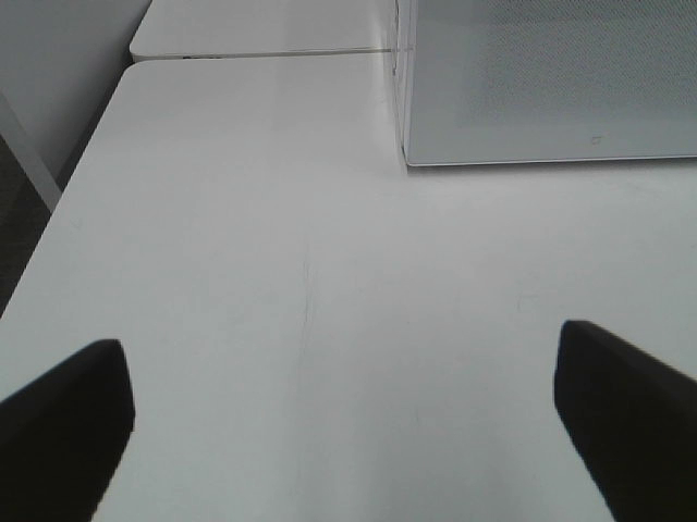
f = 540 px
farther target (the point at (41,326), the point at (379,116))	The point at (379,116).
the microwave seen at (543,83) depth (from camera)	45.8 centimetres.
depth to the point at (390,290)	44.4 centimetres.
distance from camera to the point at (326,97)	63.9 centimetres.
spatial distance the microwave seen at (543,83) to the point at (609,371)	40.8 centimetres.
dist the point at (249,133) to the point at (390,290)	26.6 centimetres.
